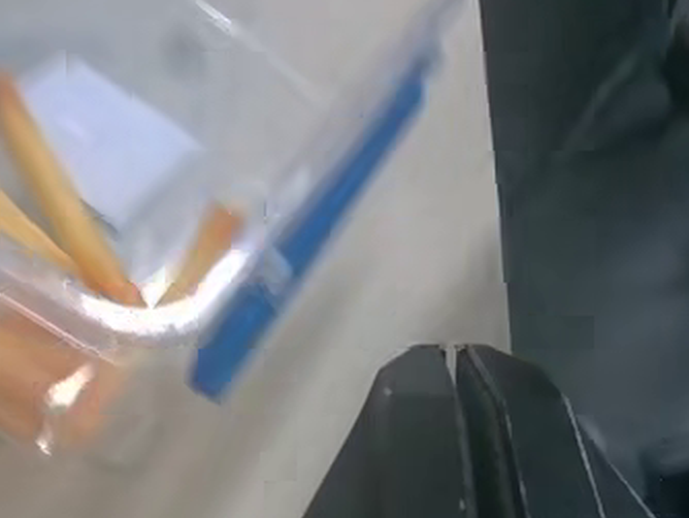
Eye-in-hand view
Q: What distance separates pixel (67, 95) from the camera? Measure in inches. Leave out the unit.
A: 10.3
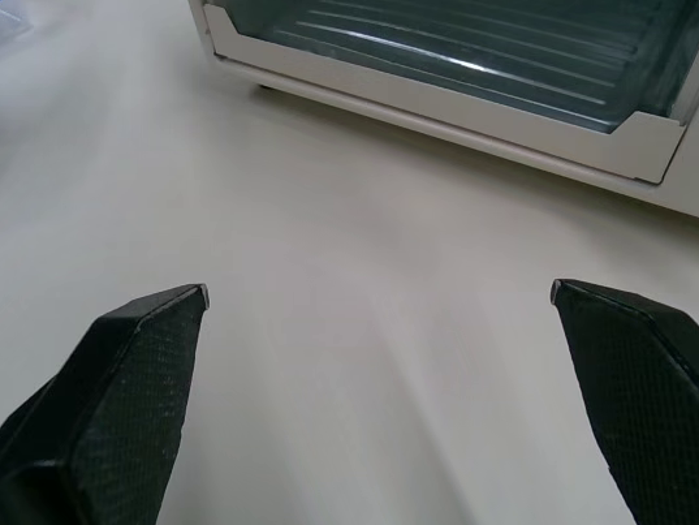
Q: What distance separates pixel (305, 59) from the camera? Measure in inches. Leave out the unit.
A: 11.1
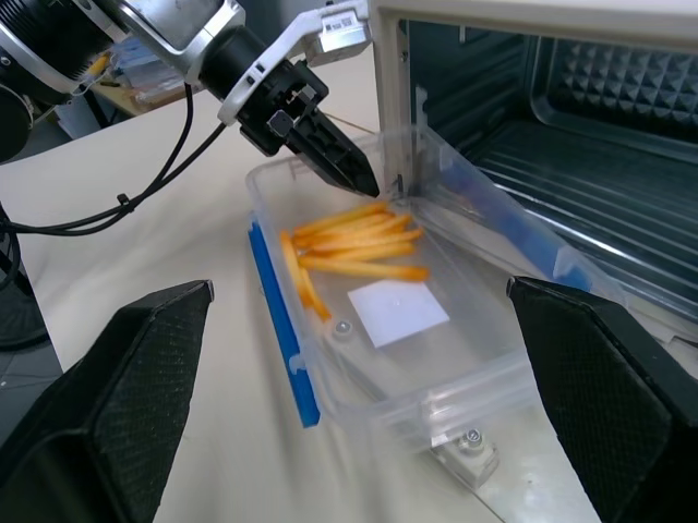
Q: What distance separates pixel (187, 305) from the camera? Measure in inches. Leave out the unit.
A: 3.4
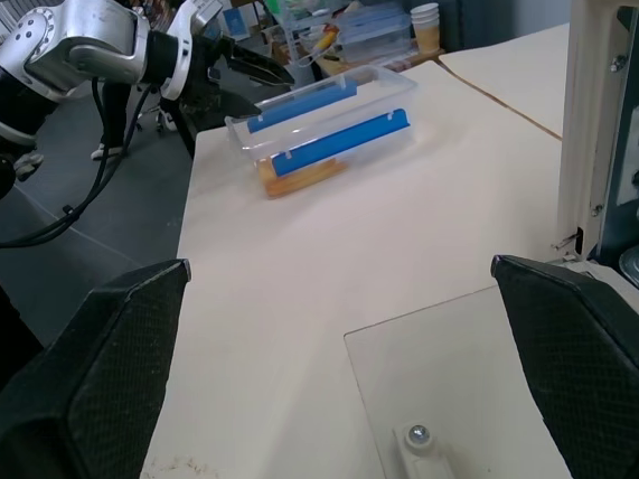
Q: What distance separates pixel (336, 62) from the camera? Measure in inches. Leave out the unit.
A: 49.0
